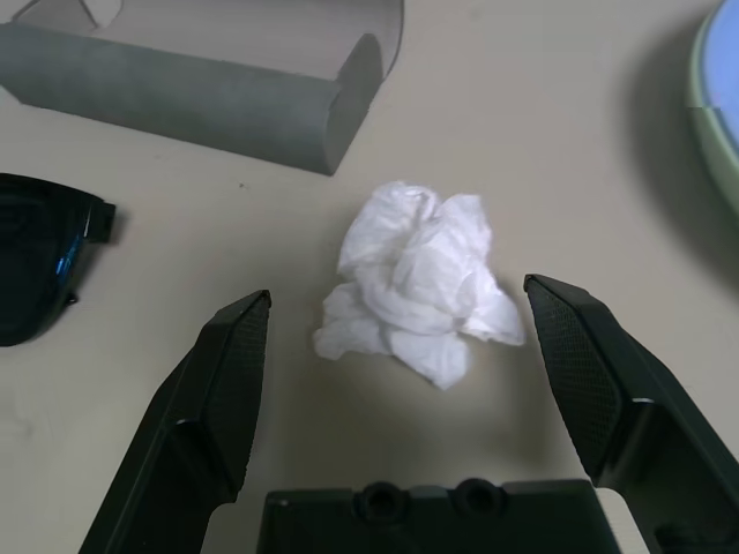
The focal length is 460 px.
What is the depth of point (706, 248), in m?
0.14
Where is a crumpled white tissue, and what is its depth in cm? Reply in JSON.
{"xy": [413, 283], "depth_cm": 11.7}
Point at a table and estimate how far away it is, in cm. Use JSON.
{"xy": [553, 139], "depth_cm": 17.0}
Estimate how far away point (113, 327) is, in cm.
14.2
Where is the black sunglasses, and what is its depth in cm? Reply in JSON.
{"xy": [40, 253], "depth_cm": 14.5}
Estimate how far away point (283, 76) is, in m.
0.15
